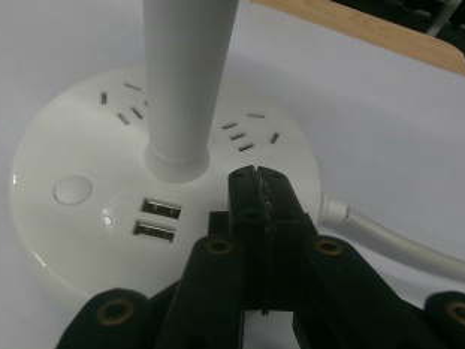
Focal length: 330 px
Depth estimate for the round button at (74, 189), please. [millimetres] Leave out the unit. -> 112
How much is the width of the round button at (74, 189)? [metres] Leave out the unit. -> 0.012
